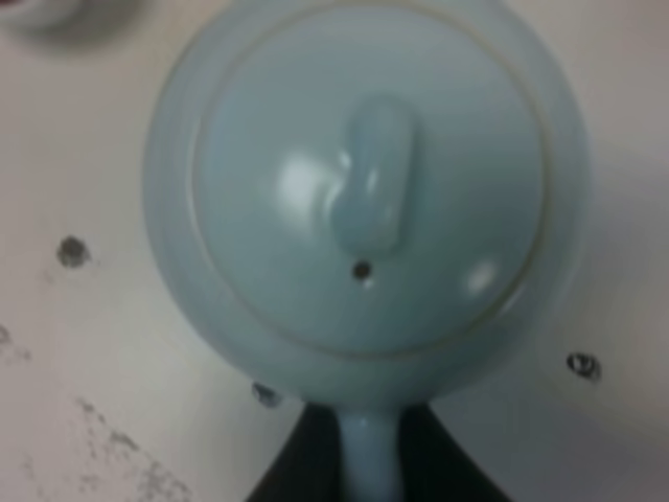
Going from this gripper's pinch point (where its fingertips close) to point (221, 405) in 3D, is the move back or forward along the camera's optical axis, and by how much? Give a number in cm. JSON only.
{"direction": "forward", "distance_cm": 9.5}

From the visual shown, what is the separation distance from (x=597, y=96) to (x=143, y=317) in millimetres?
179

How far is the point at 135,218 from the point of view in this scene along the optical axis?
22.0 centimetres

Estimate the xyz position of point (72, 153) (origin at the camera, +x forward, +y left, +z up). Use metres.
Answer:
(0.223, 0.091, 0.036)

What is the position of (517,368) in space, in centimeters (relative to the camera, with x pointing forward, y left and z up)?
(21.7, -6.3, -3.9)

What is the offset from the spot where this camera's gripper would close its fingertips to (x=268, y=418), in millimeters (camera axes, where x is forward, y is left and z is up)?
(94, 27, -25)

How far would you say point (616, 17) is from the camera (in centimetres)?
23.3

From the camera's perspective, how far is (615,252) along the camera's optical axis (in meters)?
0.22

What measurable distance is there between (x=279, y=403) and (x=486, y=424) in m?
0.07

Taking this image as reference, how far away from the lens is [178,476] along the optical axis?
0.695 feet

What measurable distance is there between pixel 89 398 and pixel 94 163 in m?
0.08

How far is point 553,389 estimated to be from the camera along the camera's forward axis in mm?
217

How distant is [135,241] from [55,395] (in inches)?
2.28

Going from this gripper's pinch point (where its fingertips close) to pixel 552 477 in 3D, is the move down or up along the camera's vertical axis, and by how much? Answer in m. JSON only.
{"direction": "down", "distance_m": 0.044}

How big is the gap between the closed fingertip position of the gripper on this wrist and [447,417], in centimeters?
10.5

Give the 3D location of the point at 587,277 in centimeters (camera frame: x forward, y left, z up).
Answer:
(22.1, -8.9, -0.8)

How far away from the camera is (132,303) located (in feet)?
0.71

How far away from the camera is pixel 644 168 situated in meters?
0.23

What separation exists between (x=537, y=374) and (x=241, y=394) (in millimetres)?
101

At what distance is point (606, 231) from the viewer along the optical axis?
0.22 m

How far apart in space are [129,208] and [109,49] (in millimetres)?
58

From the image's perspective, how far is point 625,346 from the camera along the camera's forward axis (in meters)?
0.22
